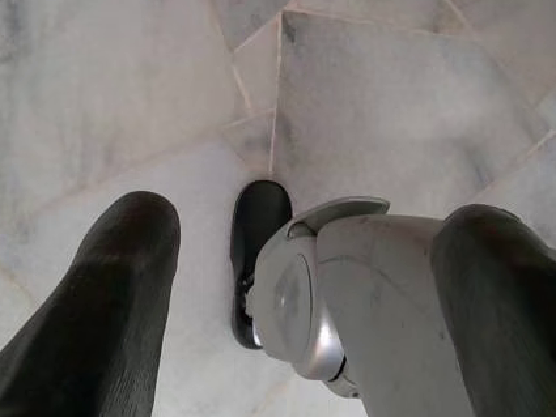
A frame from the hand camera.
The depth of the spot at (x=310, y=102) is 64.1 cm.
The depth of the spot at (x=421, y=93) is 65.6 cm.
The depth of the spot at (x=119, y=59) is 61.9 cm.
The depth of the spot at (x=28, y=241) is 61.3 cm.
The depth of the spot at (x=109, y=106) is 61.9 cm.
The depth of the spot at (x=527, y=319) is 7.1 cm.
